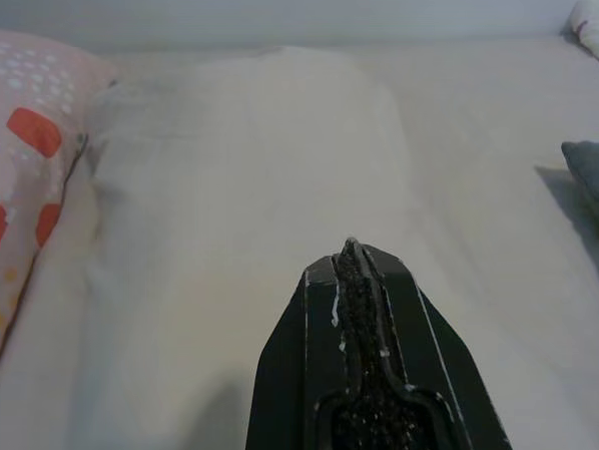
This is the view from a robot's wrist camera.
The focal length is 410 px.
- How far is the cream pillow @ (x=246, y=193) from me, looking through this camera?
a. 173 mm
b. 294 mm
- b. 294 mm
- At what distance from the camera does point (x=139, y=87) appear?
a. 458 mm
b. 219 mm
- a. 458 mm
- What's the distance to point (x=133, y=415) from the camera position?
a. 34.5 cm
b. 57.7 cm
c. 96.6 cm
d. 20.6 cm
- d. 20.6 cm
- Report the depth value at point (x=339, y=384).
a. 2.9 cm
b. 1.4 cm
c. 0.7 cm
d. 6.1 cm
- d. 6.1 cm
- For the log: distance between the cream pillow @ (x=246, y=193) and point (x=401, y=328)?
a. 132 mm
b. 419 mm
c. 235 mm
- c. 235 mm
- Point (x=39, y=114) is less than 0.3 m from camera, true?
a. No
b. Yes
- a. No
